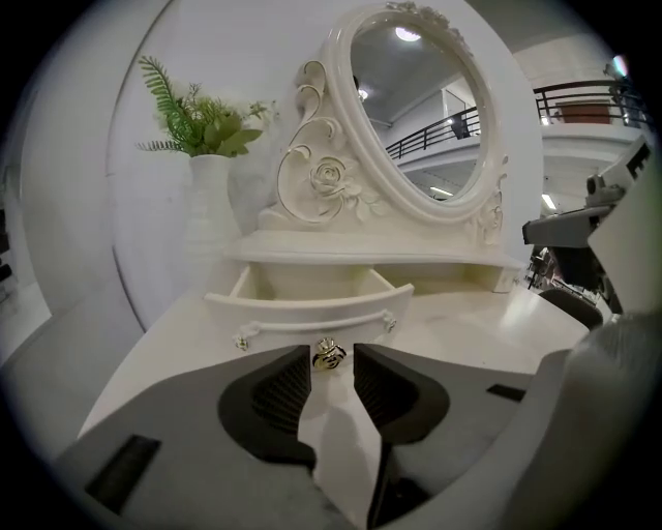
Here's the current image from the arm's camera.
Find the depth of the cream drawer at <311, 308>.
The cream drawer at <311, 308> is at a depth of 10.0 cm.
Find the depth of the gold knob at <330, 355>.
The gold knob at <330, 355> is at a depth of 10.4 cm.
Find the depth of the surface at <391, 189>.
The surface at <391, 189> is at a depth of 26.4 cm.
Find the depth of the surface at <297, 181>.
The surface at <297, 181> is at a depth of 23.8 cm.
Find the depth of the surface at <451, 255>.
The surface at <451, 255> is at a depth of 21.9 cm.
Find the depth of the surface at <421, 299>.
The surface at <421, 299> is at a depth of 26.0 cm.
